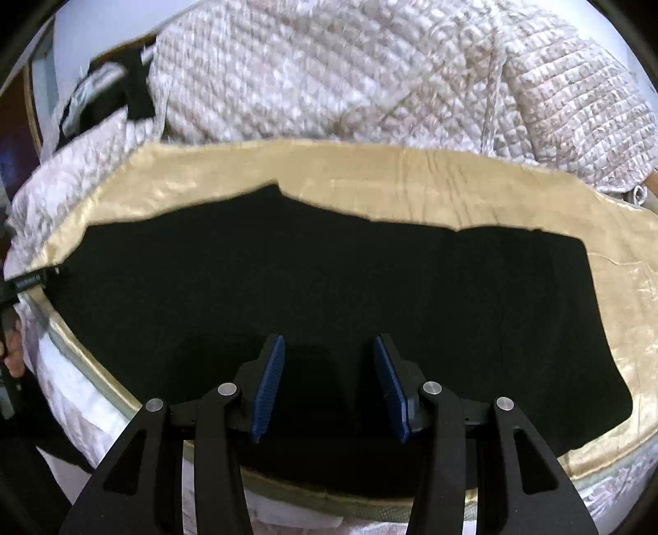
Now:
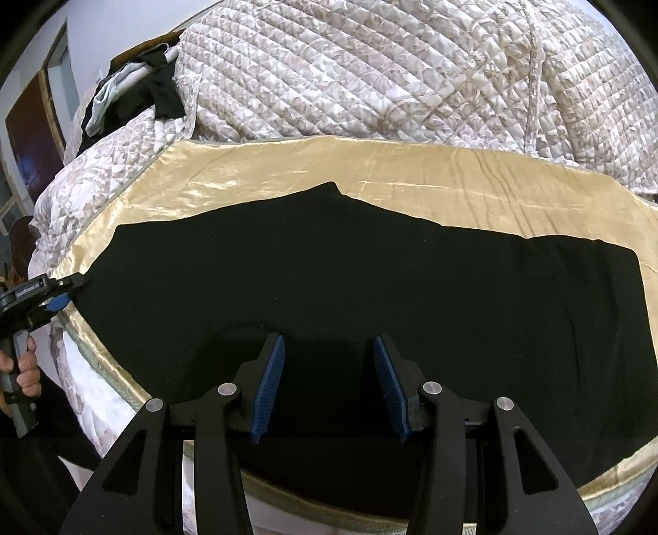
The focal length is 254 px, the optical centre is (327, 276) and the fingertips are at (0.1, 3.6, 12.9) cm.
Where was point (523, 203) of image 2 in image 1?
[467, 198]
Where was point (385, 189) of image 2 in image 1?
[327, 187]
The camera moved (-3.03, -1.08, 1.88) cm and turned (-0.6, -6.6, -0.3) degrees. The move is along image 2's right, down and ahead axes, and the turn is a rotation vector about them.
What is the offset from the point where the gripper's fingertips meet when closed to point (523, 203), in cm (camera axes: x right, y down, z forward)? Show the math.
Match in image 1: (467, 198)
Lens distortion: too large to triangulate
Depth ≈ 21.5 cm
Right of the camera ≈ 22.3 cm
Down from the camera ≈ -8.3 cm
Offset = (right, down, depth) − fingertips = (22.3, -8.3, 21.5) − (0.1, 3.6, 12.9) = (22.2, -11.9, 8.6) cm
Between the fingers? no
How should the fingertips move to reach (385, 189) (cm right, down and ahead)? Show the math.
Match in image 1: (327, 187)
Lens distortion: too large to triangulate
Depth ≈ 25.8 cm
Right of the camera ≈ 6.3 cm
Down from the camera ≈ -9.3 cm
Offset = (right, down, depth) − fingertips = (6.3, -9.3, 25.8) − (0.1, 3.6, 12.9) = (6.2, -12.9, 12.9) cm
Between the fingers? no
